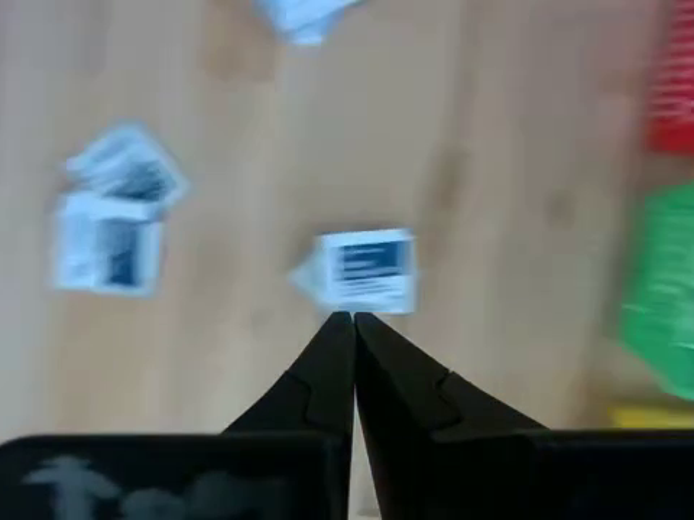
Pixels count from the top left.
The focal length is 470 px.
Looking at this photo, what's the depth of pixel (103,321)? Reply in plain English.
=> Roughly 241 millimeters from the viewpoint.
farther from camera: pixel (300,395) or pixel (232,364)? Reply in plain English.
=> It would be pixel (232,364).
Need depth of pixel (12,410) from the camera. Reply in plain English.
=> The depth is 239 millimeters.
